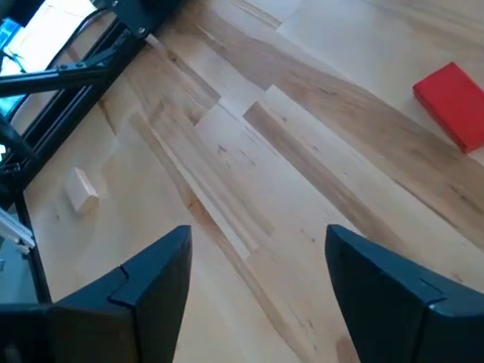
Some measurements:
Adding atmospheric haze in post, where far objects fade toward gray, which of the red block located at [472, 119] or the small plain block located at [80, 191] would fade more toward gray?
the small plain block
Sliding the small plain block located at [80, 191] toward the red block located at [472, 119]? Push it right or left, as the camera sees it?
right
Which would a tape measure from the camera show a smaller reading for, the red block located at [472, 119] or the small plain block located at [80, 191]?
the red block
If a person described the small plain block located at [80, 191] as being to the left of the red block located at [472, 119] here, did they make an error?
no
